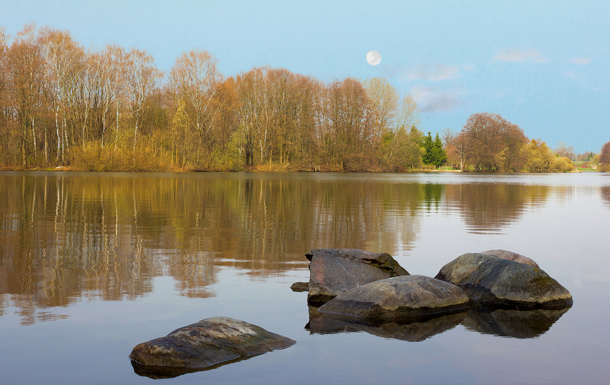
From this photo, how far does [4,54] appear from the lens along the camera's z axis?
55156 mm

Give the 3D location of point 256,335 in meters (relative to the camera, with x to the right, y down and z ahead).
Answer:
(-0.49, 1.44, 5.10)

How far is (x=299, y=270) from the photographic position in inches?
339

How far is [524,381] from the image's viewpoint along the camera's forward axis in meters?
4.35

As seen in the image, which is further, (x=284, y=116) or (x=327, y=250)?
(x=284, y=116)

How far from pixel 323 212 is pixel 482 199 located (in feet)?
42.6

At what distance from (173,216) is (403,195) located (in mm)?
16030

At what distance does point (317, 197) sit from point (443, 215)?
8810 mm

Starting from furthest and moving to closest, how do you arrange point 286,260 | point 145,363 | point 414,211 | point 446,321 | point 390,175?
point 390,175
point 414,211
point 286,260
point 446,321
point 145,363

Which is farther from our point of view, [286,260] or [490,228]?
[490,228]

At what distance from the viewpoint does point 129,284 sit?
7.28 metres

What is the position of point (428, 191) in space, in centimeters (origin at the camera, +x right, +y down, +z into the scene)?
(840, -6, 3422)

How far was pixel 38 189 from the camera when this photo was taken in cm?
2766

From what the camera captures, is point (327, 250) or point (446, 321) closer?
point (446, 321)

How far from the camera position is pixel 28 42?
55656 millimetres

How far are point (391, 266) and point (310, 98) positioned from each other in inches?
2754

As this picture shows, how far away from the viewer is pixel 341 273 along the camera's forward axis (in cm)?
748

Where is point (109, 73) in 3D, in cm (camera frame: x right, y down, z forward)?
(-2393, -1459, 6172)

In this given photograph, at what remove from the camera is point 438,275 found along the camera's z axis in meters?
8.08

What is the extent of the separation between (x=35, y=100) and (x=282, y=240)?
54663 mm

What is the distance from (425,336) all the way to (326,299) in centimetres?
169

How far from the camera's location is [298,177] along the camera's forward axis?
54156 millimetres

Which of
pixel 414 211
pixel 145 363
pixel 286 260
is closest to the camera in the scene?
pixel 145 363
